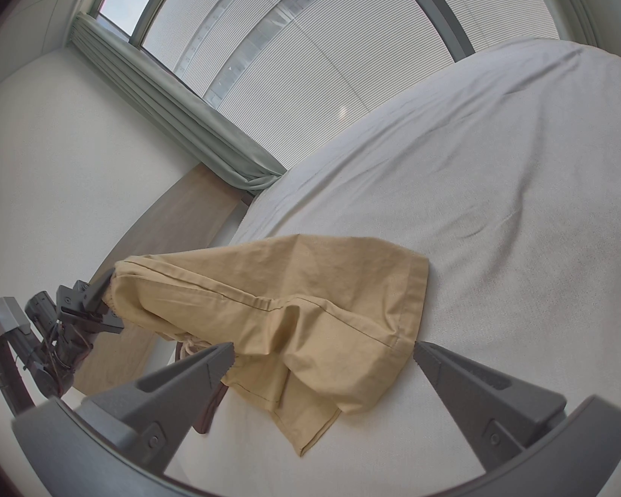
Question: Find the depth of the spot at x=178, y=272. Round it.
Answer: 24 centimeters

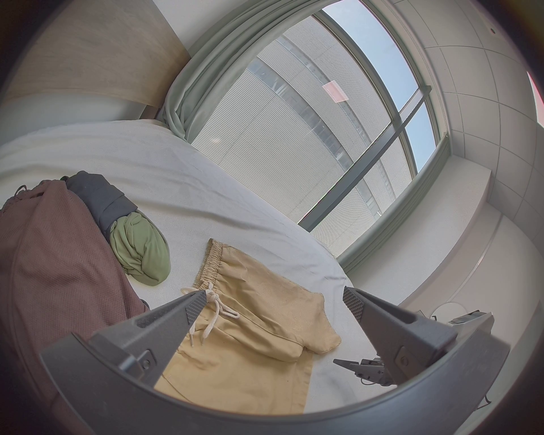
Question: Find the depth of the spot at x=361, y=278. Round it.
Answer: 167 centimeters

